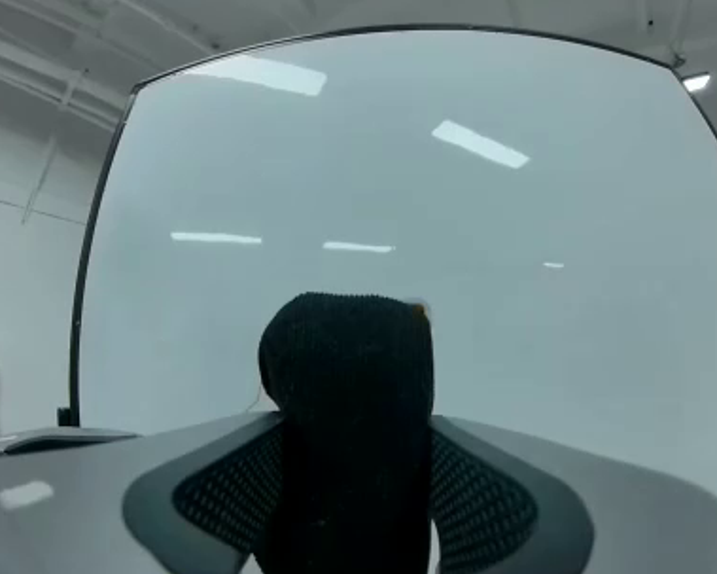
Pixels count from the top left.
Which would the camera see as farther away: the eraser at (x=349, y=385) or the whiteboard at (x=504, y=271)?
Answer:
The whiteboard is the farther one.
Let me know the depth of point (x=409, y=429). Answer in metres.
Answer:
That's 0.090 metres.
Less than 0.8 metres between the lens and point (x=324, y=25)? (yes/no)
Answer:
no
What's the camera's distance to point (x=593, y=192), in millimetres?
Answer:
Roughly 310 millimetres from the viewpoint.
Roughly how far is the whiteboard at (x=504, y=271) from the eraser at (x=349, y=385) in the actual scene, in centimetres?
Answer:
Looks like 26.2 centimetres.
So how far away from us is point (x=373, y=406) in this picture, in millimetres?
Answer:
Roughly 91 millimetres.
